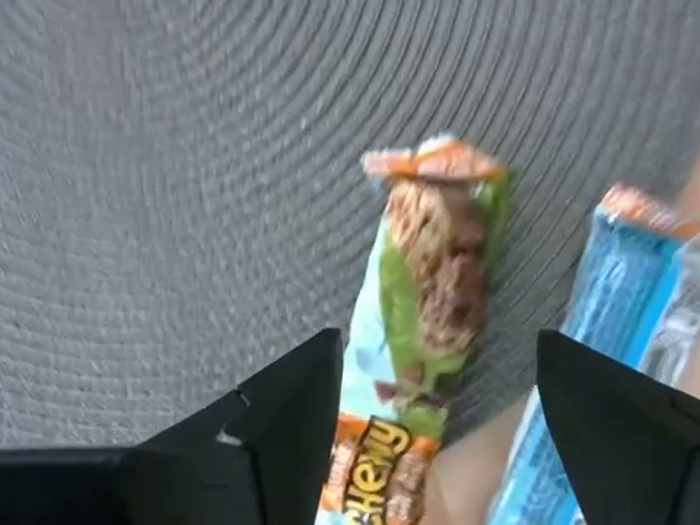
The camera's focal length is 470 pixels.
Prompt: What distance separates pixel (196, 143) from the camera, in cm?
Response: About 15.3 cm

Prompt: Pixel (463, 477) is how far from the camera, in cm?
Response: About 14.4 cm

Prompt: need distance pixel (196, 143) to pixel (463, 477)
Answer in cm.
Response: About 13.4 cm

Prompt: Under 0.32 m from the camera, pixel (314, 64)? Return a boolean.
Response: True

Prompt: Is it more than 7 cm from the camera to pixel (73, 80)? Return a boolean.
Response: True

